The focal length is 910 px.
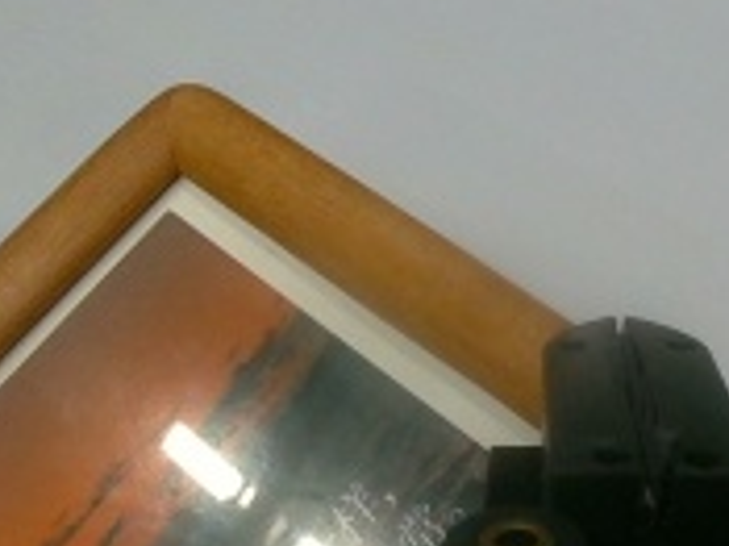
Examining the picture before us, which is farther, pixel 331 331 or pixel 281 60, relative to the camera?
pixel 281 60

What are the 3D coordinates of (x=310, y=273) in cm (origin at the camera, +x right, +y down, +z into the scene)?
(-0.7, 0.0, 13.6)

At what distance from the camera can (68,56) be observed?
27.7cm

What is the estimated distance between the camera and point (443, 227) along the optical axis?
0.214 meters

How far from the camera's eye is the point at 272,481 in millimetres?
122

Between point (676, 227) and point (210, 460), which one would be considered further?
point (676, 227)

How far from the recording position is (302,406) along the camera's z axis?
0.414 feet

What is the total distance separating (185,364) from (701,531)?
0.084 meters

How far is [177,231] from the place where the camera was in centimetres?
14.8

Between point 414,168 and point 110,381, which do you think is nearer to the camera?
point 110,381

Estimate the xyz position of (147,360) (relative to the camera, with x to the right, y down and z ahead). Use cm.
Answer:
(-3.1, 1.3, 13.9)

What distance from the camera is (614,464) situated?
0.075 m

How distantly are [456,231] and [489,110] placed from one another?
1.69 inches

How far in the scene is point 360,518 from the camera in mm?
115

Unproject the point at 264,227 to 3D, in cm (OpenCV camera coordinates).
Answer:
(-1.4, -0.7, 14.2)

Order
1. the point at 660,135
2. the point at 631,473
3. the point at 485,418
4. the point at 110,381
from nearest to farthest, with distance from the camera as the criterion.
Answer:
the point at 631,473 → the point at 485,418 → the point at 110,381 → the point at 660,135

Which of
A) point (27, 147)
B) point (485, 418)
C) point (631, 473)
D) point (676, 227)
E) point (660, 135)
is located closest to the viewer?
point (631, 473)

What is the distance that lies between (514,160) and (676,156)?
40mm

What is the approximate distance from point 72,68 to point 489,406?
198 millimetres

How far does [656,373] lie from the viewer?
3.46 inches

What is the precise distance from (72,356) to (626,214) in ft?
0.409

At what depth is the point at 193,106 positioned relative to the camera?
153 mm
